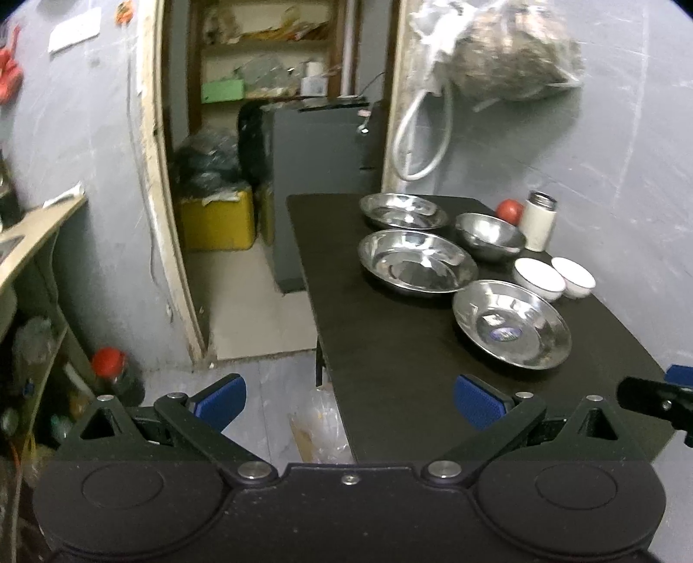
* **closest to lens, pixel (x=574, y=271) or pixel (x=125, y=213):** pixel (x=574, y=271)
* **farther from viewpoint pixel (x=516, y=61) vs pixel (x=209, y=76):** pixel (x=209, y=76)
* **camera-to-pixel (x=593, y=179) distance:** 0.42 metres
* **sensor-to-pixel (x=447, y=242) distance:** 0.48 metres
